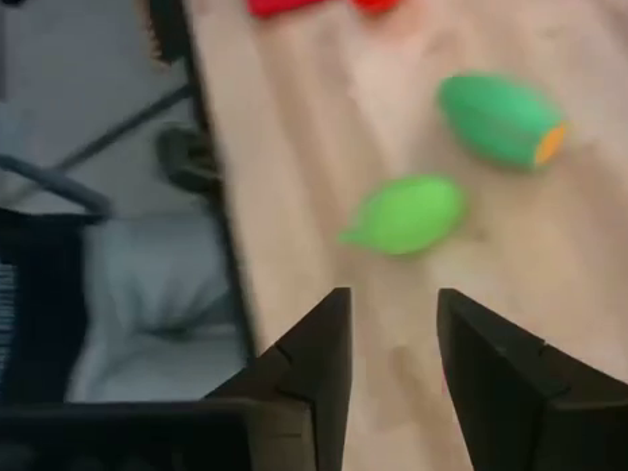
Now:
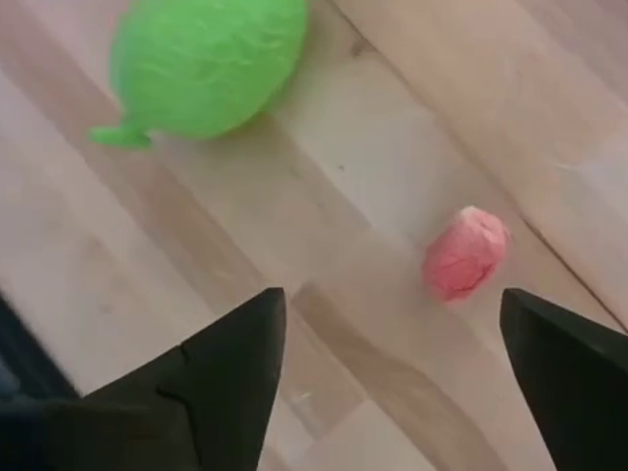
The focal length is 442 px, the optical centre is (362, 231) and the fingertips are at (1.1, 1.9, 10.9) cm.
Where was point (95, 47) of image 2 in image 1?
[354, 194]
